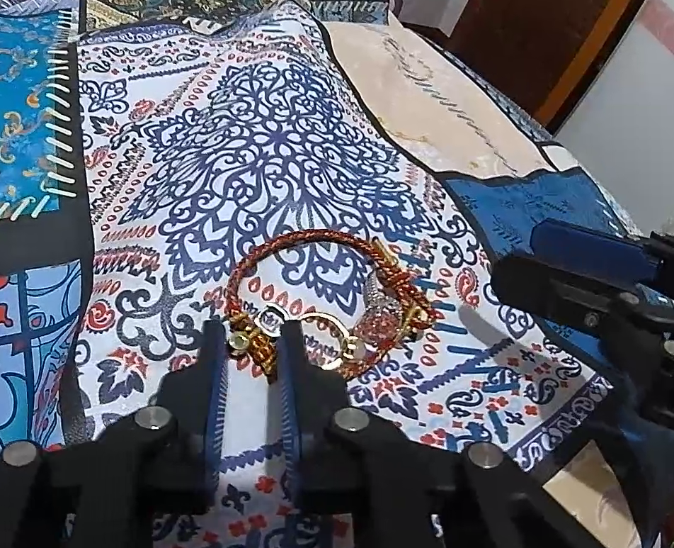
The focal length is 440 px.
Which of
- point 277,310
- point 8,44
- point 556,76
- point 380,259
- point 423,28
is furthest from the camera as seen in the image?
point 423,28

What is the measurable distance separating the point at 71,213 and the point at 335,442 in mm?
153

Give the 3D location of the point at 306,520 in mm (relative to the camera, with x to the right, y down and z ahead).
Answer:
(-5, 63, 99)

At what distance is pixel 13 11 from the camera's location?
25.0 centimetres

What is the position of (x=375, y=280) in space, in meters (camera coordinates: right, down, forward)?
(0.014, 0.002, 0.154)

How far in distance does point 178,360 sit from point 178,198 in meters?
0.06

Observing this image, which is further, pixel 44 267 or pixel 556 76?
pixel 556 76

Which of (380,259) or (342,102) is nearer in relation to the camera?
(380,259)

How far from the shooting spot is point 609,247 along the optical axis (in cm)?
15.1

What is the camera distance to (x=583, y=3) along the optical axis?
1263mm

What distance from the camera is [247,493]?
101 mm

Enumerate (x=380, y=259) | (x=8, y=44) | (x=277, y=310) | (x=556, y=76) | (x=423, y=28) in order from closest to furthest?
(x=277, y=310), (x=380, y=259), (x=8, y=44), (x=556, y=76), (x=423, y=28)

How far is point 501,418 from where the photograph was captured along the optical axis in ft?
0.43

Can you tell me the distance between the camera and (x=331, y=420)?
84mm

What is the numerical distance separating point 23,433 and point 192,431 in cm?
8.5

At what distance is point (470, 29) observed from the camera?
1.83m

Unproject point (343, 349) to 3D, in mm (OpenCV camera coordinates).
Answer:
(3, 24, 136)

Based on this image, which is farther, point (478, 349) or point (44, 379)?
point (478, 349)

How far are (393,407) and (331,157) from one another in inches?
4.08

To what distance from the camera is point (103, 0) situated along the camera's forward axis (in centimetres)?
28.6

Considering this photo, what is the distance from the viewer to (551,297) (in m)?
0.13

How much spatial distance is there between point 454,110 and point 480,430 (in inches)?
9.70

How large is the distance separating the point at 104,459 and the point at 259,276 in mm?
82
